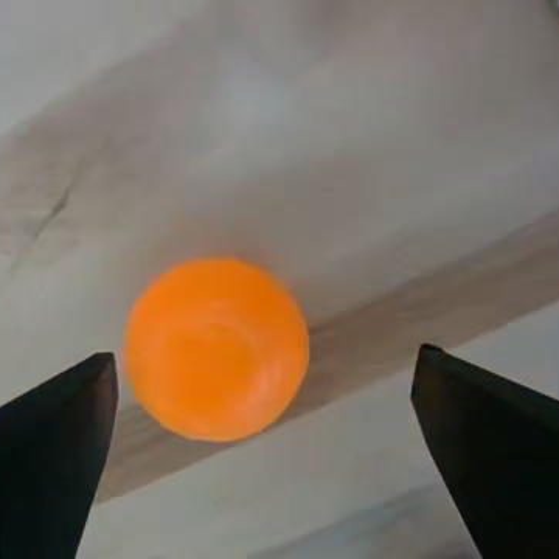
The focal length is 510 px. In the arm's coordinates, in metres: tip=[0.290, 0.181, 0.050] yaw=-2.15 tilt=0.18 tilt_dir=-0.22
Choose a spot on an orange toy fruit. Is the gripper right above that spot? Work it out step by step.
Orange toy fruit: pixel (218, 336)
Going straight down, the gripper lands at: (259, 350)
Offset right in the picture ≈ -0.009 m
Offset up in the picture ≈ 0.003 m
Picture right, in the arm's axes = (cos(yaw), sin(yaw)) = (cos(-2.15), sin(-2.15)) = (-0.547, -0.837)
Picture up, in the arm's axes = (-sin(yaw), cos(yaw)) = (0.837, -0.547)
Move = offset right · picture right + offset up · picture up = -0.009 · (-0.547, -0.837) + 0.003 · (0.837, -0.547) = (0.007, 0.006) m
Target = tip + move = (0.290, 0.181) + (0.007, 0.006) = (0.297, 0.187) m
Distance to move = √(0.007² + 0.006²) = 0.009 m
Lined up (within 0.02 m)? 0.009 < 0.02, so yes
